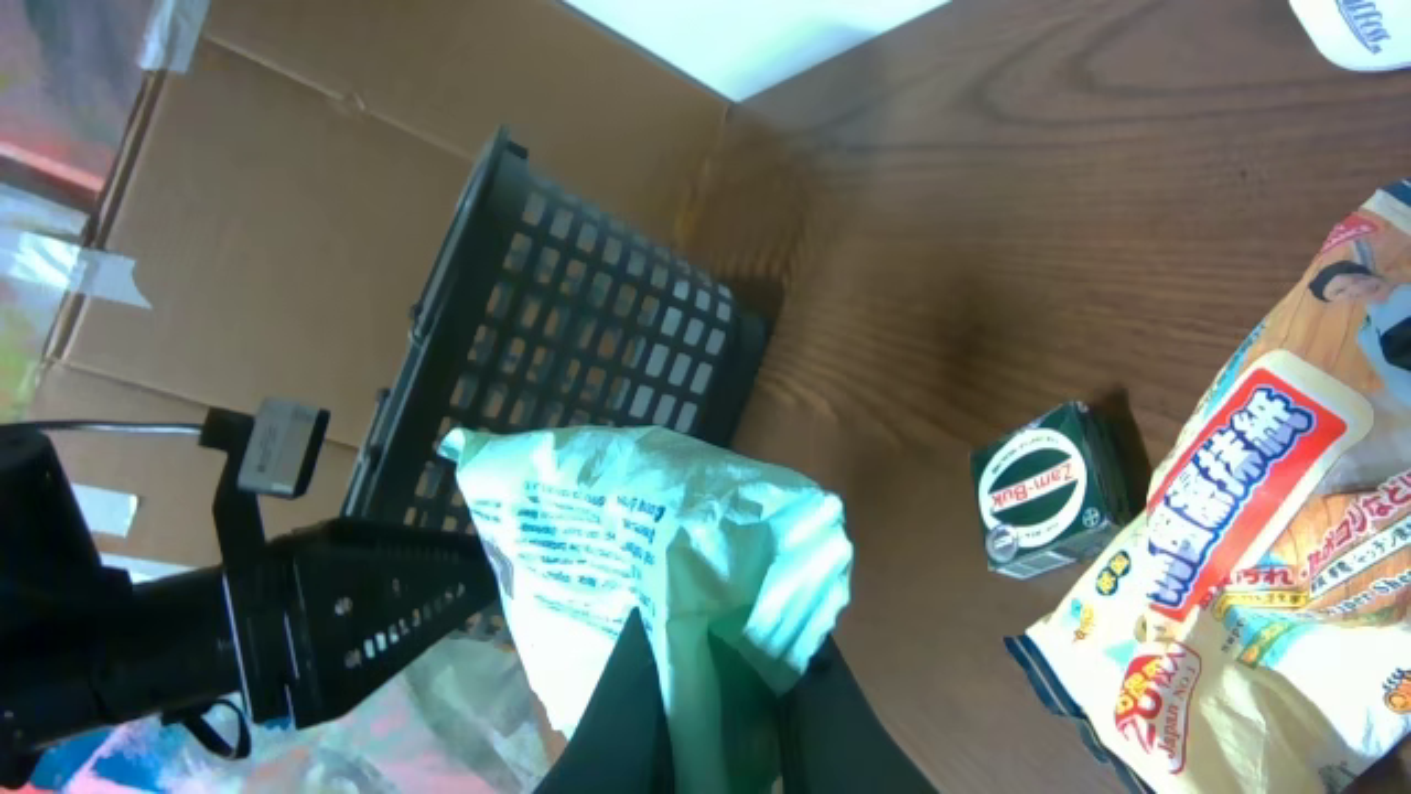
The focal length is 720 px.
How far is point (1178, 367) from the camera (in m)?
0.30
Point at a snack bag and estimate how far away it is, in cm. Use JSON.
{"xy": [1222, 642], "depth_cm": 22.1}
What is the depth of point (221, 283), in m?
0.81
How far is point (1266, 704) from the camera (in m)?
0.21
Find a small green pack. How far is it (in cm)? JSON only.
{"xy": [1050, 486], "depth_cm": 31.1}
